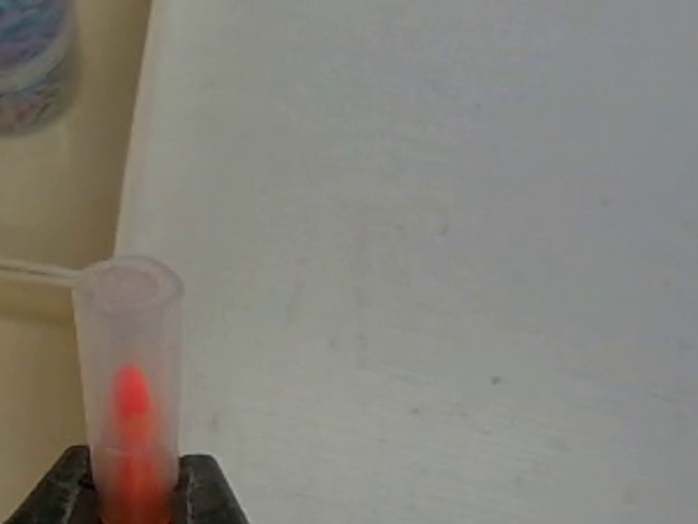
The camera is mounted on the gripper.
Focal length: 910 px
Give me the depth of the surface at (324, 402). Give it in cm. 35.2 centimeters
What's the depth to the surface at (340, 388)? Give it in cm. 35.5 centimeters
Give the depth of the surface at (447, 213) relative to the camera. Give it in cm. 38.1 centimeters
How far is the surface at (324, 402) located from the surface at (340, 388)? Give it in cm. 0.8 centimeters
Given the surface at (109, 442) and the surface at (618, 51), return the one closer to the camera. The surface at (109, 442)
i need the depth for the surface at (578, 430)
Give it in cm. 37.4 centimeters
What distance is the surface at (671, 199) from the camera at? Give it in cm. 40.5 centimeters
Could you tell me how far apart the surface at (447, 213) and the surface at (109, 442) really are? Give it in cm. 27.4 centimeters
